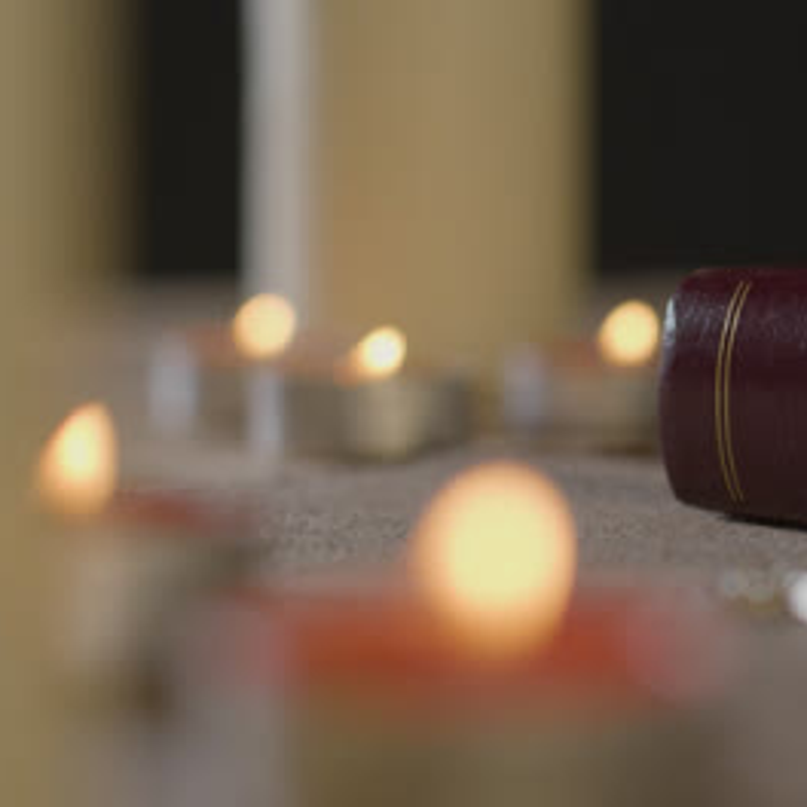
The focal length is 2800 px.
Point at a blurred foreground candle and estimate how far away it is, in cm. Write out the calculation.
Location: (126, 563)
Edge pixels: (96, 405), (148, 707)
Size in the image = sqrt((148 - 96)**2 + (707 - 405)**2) = 306 px
True size ~ 3.4 cm
Distance = focal length * true size / size in the image = 2800 * 3.4 / 306 = 31.1 cm
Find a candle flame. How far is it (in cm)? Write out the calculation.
Location: (496, 557)
Edge pixels: (496, 463), (499, 658)
Size in the image = sqrt((499 - 496)**2 + (658 - 463)**2) = 195 px
True size ~ 2.0 cm
Distance = focal length * true size / size in the image = 2800 * 2.0 / 195 = 28.7 cm
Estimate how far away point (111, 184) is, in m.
0.218
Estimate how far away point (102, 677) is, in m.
0.299
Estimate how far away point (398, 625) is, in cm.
26.8
